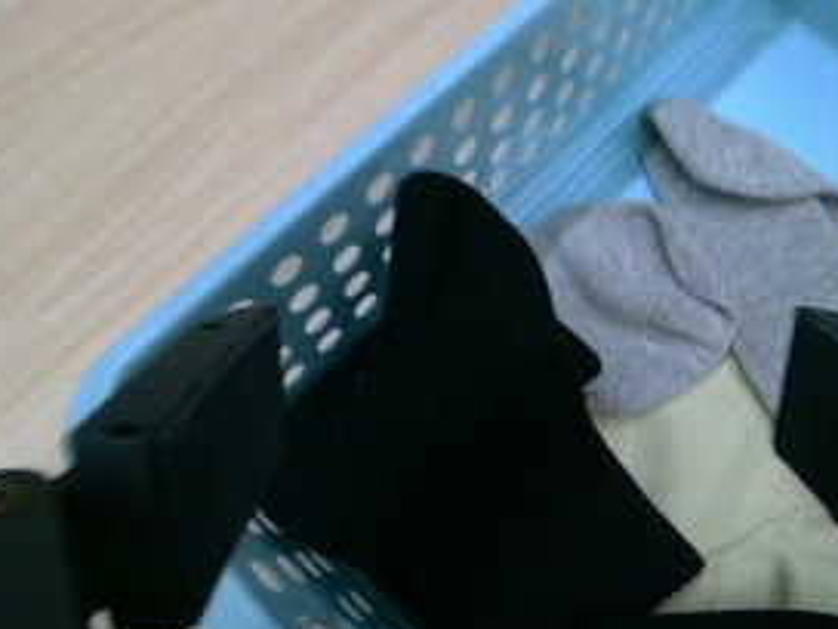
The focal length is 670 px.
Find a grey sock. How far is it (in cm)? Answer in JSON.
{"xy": [639, 294], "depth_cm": 22.0}
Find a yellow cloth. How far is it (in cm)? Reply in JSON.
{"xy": [691, 445], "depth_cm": 21.0}
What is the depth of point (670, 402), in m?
0.214
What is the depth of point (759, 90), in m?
0.261
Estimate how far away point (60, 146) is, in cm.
24.4
